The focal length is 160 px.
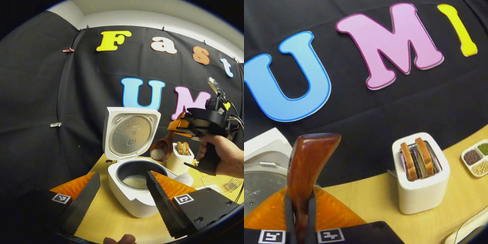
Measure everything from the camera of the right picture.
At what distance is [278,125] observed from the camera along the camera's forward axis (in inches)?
21.31

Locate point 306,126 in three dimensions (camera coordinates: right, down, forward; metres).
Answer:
(-0.223, 0.022, 0.563)

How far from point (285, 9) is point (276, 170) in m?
0.61

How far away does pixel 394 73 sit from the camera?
21.54 inches

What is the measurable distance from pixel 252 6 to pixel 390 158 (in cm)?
93.7

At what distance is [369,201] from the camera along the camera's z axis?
484 mm

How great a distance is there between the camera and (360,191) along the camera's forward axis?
0.54 metres

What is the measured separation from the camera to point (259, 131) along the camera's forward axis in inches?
20.27

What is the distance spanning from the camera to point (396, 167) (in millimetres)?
397

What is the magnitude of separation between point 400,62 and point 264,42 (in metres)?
0.51

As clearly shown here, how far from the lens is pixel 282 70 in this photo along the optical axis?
477mm

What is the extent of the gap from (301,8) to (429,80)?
565mm

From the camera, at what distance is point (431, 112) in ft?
2.05

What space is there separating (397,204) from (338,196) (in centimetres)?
23.1

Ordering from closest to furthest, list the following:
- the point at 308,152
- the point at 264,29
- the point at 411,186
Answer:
the point at 308,152, the point at 411,186, the point at 264,29

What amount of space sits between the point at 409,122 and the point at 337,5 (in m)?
0.56

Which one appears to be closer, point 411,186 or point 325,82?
point 411,186

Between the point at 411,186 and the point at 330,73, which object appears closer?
the point at 411,186

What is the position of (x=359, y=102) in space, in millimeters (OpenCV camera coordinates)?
(-22, -77, 565)

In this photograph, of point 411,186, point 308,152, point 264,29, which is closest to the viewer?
point 308,152

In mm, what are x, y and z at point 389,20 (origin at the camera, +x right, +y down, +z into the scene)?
(136, -403, 476)

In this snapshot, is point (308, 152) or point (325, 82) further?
point (325, 82)

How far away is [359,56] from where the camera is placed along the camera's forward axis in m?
0.51
